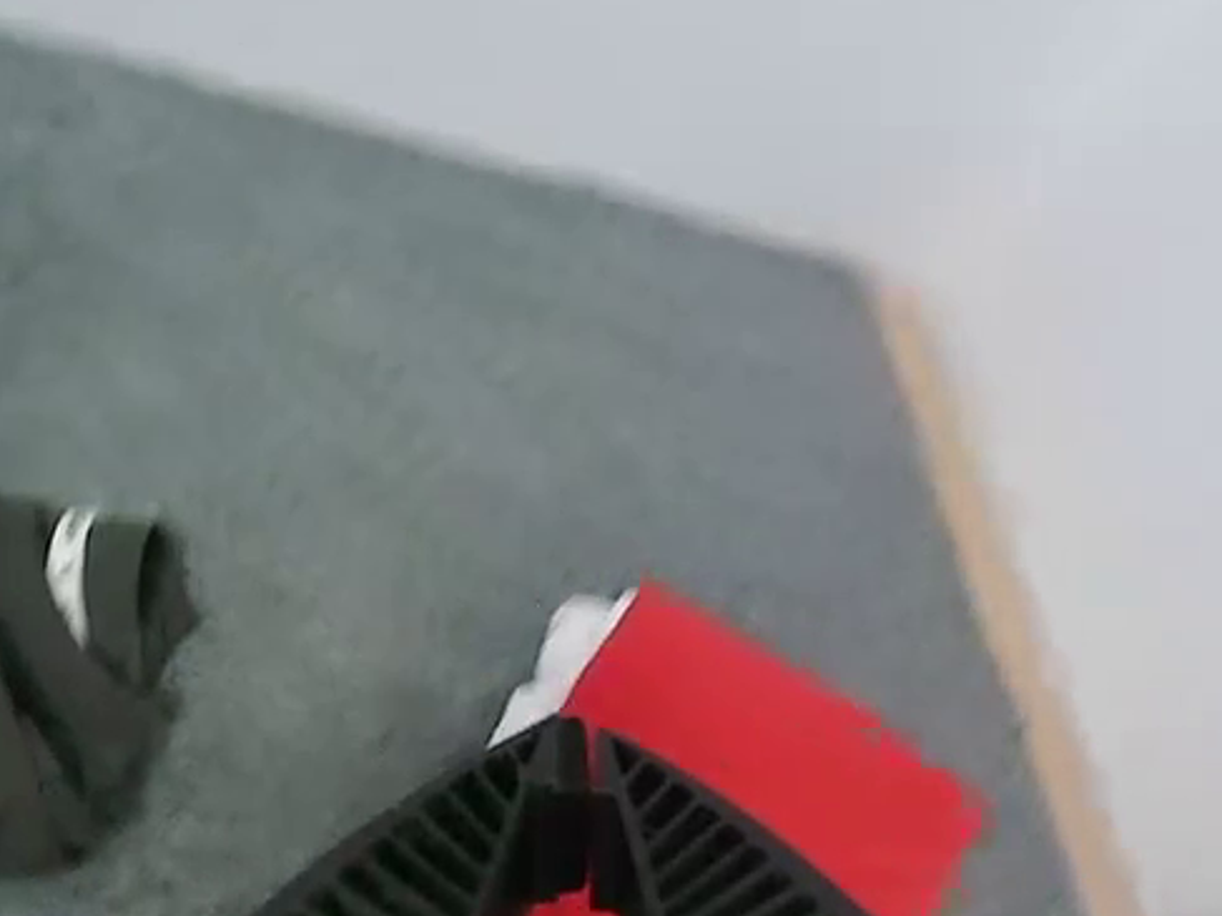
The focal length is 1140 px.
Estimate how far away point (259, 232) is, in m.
0.485
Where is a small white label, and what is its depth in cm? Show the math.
Position in the image: (69, 543)
Edges: (66, 622), (73, 507)
Apparent span = √((73 - 66)² + (622 - 507)²) = 115 px
Real span ≈ 3.8 cm
Depth = focal length · real span / apparent span = 1140 · 3.8 / 115 = 37.7 cm
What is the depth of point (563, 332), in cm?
53.8
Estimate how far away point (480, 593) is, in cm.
44.5
